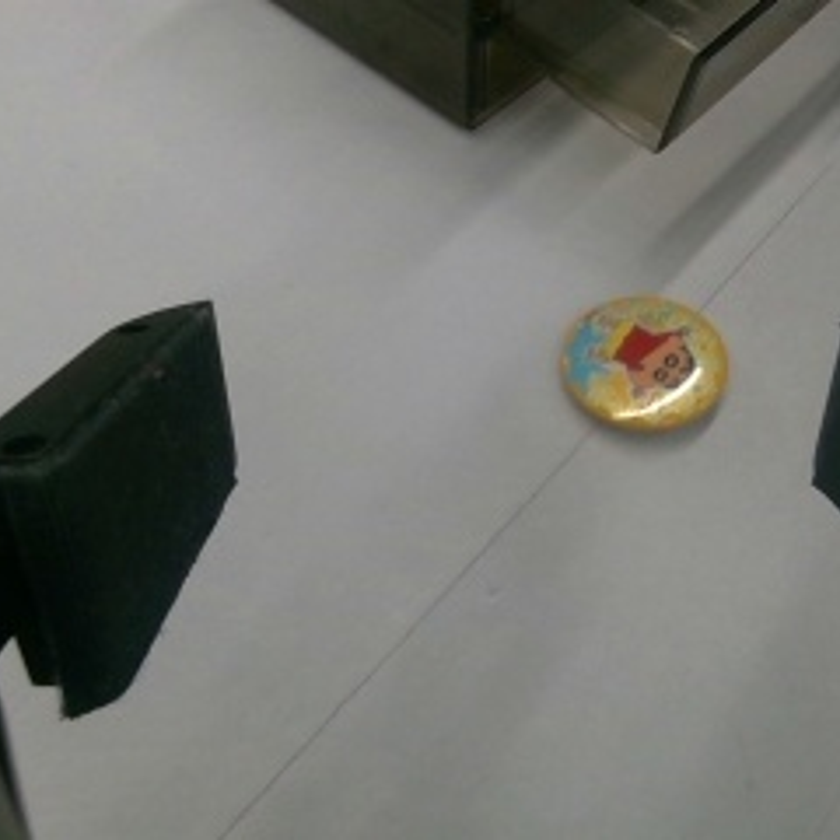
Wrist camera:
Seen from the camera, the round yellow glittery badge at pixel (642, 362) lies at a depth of 20 cm.
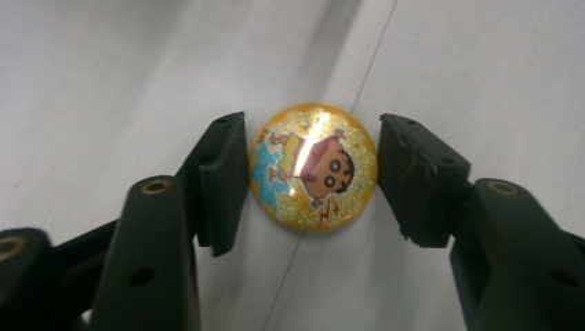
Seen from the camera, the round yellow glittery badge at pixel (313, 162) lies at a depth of 10 cm.
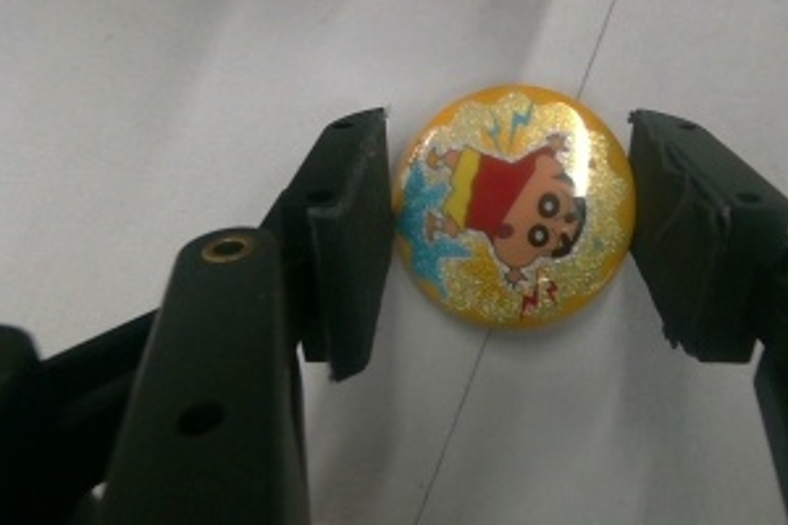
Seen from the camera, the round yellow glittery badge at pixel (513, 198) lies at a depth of 10 cm.
